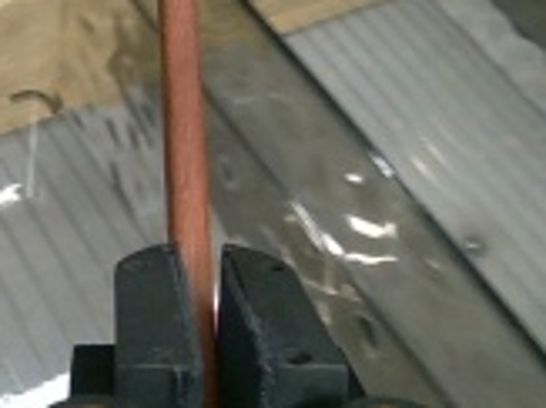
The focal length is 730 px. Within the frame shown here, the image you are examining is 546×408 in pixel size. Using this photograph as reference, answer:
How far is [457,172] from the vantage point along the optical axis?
29.3 cm

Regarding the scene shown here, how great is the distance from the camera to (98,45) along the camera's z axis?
8.49 inches

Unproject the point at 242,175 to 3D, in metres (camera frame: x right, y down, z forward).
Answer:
(-0.008, -0.007, 0.181)

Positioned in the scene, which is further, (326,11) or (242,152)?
(326,11)

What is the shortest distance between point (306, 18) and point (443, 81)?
6.1cm

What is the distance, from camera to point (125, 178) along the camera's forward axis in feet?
0.775

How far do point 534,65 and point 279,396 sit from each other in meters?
0.286

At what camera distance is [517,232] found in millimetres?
284

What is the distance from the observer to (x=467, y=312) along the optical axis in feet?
0.567

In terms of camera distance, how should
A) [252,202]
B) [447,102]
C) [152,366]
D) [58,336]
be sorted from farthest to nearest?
[447,102] > [58,336] > [252,202] > [152,366]

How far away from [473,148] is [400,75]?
42mm

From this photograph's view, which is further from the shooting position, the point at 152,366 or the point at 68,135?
the point at 68,135

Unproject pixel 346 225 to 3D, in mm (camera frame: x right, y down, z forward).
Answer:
(18, 6, 195)

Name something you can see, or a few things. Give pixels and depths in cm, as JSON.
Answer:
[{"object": "brown chopstick", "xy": [182, 61], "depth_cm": 13.2}]

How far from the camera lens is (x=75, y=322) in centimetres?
21.2

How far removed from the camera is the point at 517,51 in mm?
333

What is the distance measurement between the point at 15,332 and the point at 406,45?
0.205 m

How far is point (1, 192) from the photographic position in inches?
9.01
